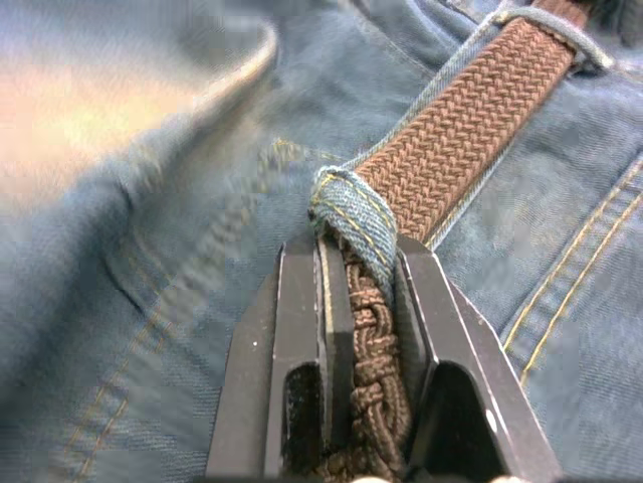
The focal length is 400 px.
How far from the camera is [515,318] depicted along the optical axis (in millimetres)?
102

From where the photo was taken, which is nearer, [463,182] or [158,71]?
[463,182]

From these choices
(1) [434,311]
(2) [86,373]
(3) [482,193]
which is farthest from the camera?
(3) [482,193]

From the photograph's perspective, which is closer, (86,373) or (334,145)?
(86,373)

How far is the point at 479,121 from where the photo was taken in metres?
0.111

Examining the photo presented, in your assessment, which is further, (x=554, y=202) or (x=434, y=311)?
(x=554, y=202)

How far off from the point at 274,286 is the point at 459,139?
0.233 feet

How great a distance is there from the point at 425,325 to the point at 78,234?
3.13 inches

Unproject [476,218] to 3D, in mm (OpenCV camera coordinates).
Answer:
(47, -7, 117)

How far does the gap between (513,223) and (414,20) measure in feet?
0.328

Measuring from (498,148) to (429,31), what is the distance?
0.255 feet

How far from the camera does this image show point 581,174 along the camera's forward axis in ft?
0.411

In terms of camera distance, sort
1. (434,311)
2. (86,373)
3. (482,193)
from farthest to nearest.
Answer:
(482,193)
(86,373)
(434,311)

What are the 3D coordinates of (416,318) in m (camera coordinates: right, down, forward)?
(0.016, 0.012, 0.063)

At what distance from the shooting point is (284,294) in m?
0.066

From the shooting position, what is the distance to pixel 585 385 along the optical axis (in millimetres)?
95

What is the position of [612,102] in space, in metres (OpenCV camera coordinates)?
(0.101, -0.049, 0.134)

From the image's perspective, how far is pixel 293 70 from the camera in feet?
0.478

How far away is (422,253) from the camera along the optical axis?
0.241ft

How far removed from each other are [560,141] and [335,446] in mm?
123

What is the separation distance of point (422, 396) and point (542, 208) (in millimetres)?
85

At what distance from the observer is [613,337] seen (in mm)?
101

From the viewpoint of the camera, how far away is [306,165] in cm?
12.6
